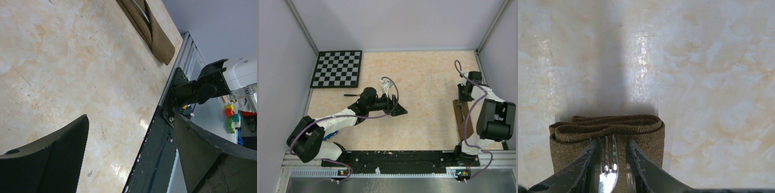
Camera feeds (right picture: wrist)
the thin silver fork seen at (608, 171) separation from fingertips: 2.2 cm
